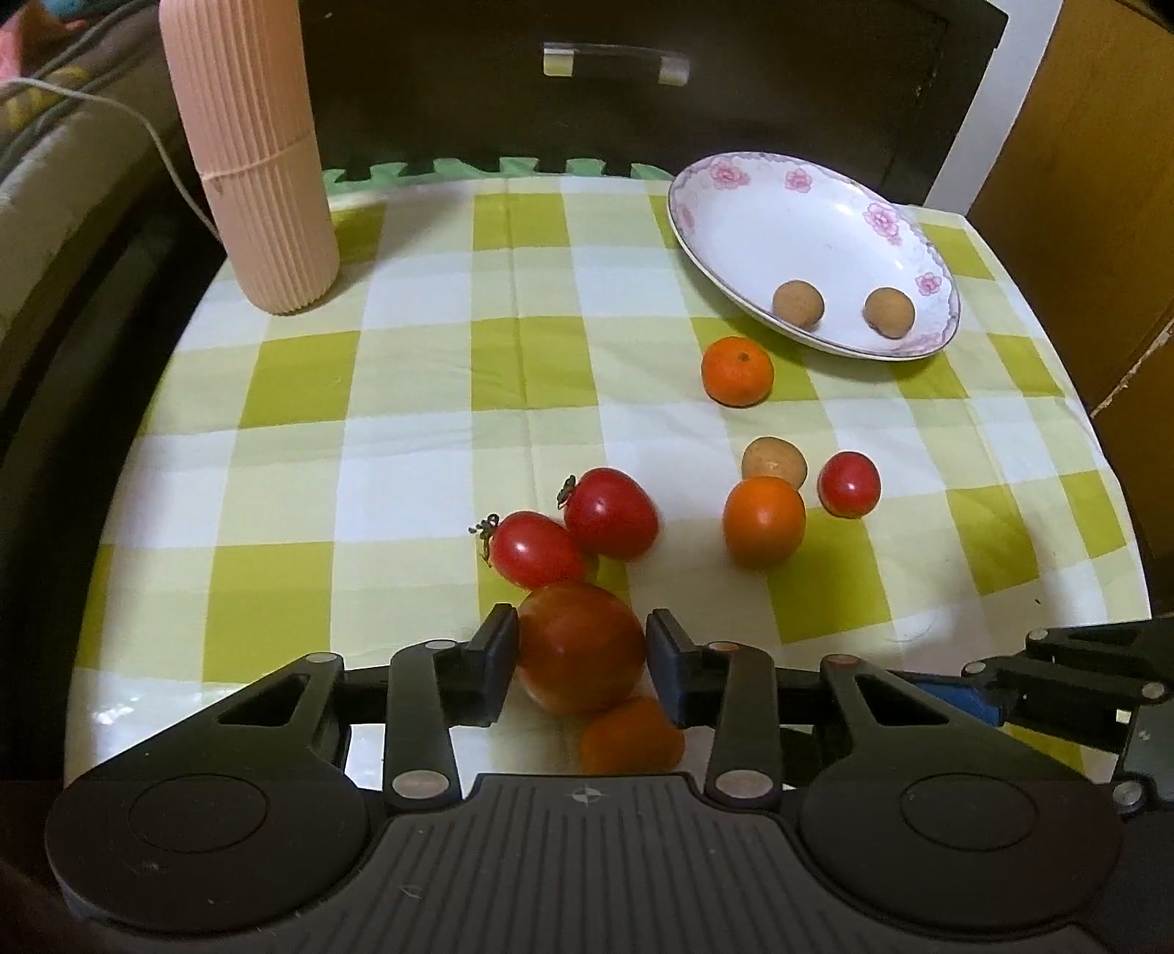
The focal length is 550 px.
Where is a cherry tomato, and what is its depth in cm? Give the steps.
Pixel: (613, 518)
Edge pixels: (594, 469), (626, 560)
Span in pixels = sqrt((626 - 594)^2 + (560 - 469)^2) = 96 px
Real span ≈ 3.5 cm
Distance from the camera = focal length * real span / span in pixels = 550 * 3.5 / 96 = 20.1 cm
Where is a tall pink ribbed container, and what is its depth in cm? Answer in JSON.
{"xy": [283, 263], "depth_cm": 22.4}
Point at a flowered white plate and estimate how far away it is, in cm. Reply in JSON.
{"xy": [760, 220], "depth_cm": 30.9}
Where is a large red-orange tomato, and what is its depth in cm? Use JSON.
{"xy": [580, 643], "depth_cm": 14.5}
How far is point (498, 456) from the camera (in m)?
0.226
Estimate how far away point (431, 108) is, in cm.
29.2
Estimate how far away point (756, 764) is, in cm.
6.3
